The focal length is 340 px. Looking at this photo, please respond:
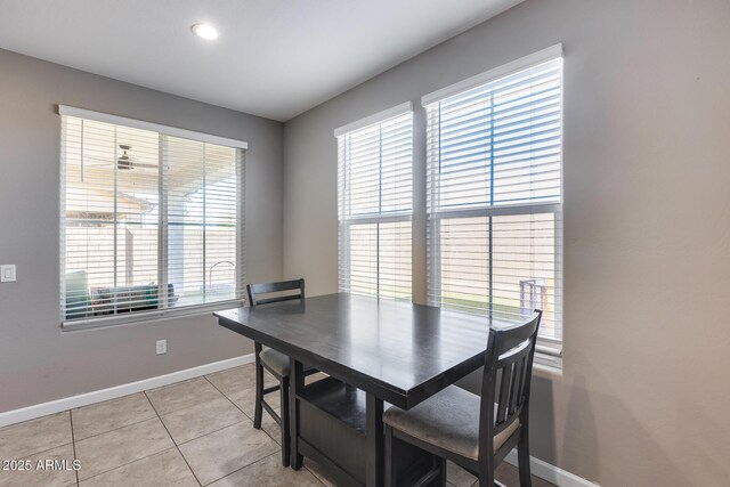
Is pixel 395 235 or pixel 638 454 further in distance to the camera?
pixel 395 235

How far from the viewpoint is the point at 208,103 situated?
327cm

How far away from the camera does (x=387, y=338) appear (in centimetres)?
153

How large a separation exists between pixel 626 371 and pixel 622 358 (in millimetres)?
55

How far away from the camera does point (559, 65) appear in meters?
1.76

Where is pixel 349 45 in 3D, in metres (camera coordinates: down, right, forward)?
(-1.34, -0.10, 2.29)

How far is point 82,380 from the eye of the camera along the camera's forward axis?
2.65 meters

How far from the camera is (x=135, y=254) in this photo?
293cm

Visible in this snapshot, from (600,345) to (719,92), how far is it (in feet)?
3.78

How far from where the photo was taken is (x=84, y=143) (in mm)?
2682

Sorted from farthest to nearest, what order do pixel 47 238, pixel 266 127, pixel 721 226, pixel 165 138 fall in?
pixel 266 127 → pixel 165 138 → pixel 47 238 → pixel 721 226

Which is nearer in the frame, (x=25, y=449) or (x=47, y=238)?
(x=25, y=449)

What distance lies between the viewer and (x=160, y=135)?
3.04 meters

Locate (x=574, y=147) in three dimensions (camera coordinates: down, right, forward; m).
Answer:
(-0.48, 1.05, 1.70)

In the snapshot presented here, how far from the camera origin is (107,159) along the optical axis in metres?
2.78

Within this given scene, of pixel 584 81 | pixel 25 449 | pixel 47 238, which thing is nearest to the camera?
pixel 584 81

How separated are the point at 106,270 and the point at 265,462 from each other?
203cm

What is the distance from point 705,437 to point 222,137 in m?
3.89

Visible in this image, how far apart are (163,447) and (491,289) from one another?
87.7 inches

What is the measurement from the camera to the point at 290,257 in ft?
12.3

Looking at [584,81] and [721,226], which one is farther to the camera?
[584,81]

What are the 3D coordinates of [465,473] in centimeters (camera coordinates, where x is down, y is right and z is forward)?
(128, 56, 189)

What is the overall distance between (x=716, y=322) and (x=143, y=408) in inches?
136
